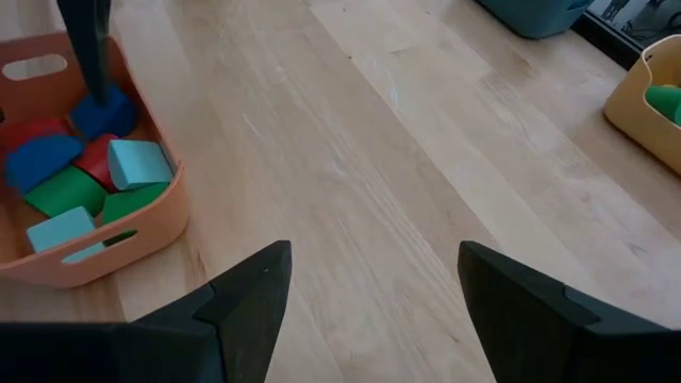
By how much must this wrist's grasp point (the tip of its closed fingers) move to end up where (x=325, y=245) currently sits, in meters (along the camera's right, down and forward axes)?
(-0.023, 0.016, 0.120)

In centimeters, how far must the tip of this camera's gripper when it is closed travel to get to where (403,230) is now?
13.8

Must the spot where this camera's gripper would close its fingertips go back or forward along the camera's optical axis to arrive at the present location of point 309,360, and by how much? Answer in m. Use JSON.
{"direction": "forward", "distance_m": 0.082}

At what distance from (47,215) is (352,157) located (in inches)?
7.74

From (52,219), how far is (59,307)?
49mm

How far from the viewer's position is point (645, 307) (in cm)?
23.5

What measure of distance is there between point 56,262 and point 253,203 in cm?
11.1

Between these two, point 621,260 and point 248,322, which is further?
point 621,260

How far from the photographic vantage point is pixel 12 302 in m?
0.19

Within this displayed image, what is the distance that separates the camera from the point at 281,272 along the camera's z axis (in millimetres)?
93

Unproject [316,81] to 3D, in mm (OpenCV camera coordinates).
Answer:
(-25, -101, 315)

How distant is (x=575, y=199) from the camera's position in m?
0.28

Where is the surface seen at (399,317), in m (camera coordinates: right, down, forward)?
(0.034, 0.076, 0.210)

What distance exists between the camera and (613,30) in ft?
1.30

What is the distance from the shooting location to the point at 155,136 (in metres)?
0.24

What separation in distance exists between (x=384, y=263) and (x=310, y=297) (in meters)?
0.05

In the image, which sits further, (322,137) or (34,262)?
(322,137)

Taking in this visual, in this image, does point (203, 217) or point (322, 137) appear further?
point (322, 137)

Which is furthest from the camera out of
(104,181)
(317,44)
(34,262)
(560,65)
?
(560,65)

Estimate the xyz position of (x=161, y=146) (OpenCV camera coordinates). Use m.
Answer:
(-0.123, -0.031, 0.231)

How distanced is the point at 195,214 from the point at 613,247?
0.30 metres

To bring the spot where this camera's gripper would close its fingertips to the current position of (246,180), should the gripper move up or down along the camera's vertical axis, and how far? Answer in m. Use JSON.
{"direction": "up", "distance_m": 0.027}

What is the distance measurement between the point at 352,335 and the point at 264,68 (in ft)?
0.79

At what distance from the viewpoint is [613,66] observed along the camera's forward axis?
395mm

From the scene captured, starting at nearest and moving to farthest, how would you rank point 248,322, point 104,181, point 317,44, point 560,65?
point 248,322 → point 104,181 → point 317,44 → point 560,65

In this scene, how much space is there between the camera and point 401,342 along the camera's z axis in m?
0.20

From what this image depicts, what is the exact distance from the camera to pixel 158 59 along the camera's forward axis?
0.30 m
